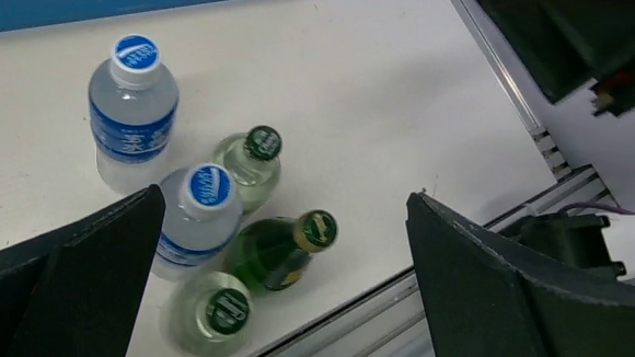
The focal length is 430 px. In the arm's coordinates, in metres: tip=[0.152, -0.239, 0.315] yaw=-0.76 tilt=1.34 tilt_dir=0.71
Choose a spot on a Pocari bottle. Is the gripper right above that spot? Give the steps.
Pocari bottle: at (204, 204)
Going straight down, the gripper lands at: (172, 292)
Gap right in the image ≈ -0.011 m, after correcting for the viewing angle (in raw pixels, the point is right of the landing spot)
Gap up in the image ≈ 0.026 m
Image right, in the arm's axes = (cos(yaw), sin(yaw)) = (cos(-0.76), sin(-0.76)) = (0.725, -0.689)
Image up, in the arm's axes = (-sin(yaw), cos(yaw)) = (0.689, 0.725)
Move = gap right · image right + gap up · image up = -0.011 · (0.725, -0.689) + 0.026 · (0.689, 0.725) = (0.010, 0.026) m
New position = tip + move = (0.152, -0.239) + (0.010, 0.026) = (0.162, -0.213) m
Length of the move = √(0.010² + 0.026²) = 0.028 m
Lined up (within 0.02 m)? 0.028 ≥ 0.02, so no
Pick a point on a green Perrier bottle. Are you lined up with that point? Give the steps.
Green Perrier bottle: at (269, 255)
Going straight down, the gripper lands at: (172, 292)
Gap right in the image ≈ 0.059 m
Gap up in the image ≈ 0.020 m
Image right, in the arm's axes = (cos(yaw), sin(yaw)) = (cos(-0.76), sin(-0.76)) = (0.725, -0.689)
Image up, in the arm's axes = (-sin(yaw), cos(yaw)) = (0.689, 0.725)
Move = gap right · image right + gap up · image up = 0.059 · (0.725, -0.689) + 0.020 · (0.689, 0.725) = (0.057, -0.026) m
New position = tip + move = (0.152, -0.239) + (0.057, -0.026) = (0.209, -0.265) m
Length of the move = √(0.057² + (-0.026)²) = 0.063 m
Lined up (within 0.02 m)? 0.063 ≥ 0.02, so no
